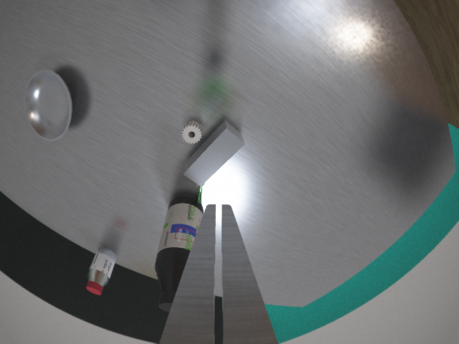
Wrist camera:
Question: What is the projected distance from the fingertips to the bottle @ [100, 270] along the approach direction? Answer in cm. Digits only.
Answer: 6

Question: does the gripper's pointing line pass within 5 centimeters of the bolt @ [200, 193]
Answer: No.

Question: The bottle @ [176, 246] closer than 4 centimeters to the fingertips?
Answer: No.

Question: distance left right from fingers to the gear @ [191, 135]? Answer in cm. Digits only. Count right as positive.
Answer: -3

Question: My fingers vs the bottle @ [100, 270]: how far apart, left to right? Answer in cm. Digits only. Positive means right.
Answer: -22

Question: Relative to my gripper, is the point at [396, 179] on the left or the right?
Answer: right

